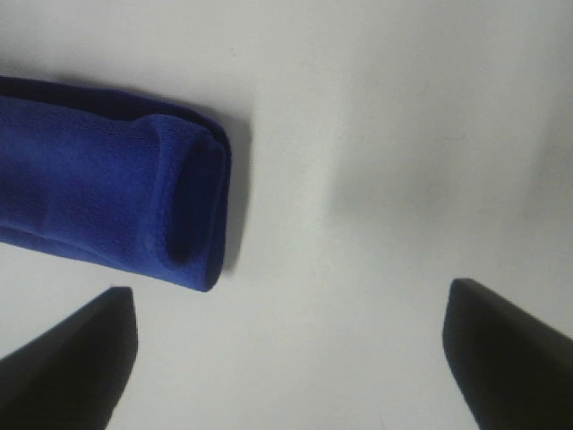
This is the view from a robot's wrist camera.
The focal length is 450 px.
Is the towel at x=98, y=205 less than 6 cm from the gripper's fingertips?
no
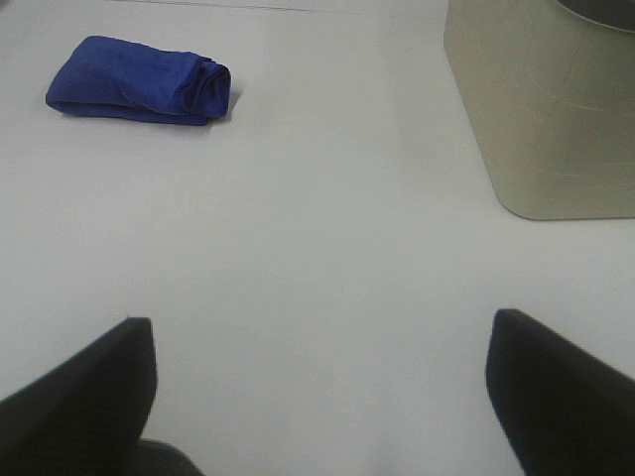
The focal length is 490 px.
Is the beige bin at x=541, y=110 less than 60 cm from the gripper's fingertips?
yes
